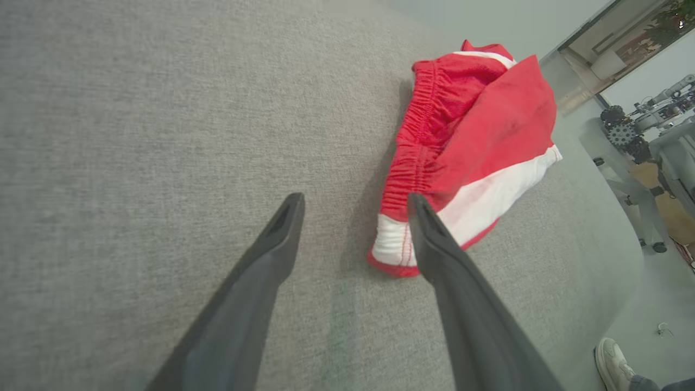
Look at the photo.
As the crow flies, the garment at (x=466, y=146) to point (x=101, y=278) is 19.0 centimeters.
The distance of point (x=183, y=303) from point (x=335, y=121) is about 12.9 centimeters.
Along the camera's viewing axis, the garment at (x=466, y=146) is 16.9 centimeters out.
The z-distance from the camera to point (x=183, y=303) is 9.8 centimeters.
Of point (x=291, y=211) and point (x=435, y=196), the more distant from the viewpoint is point (x=435, y=196).
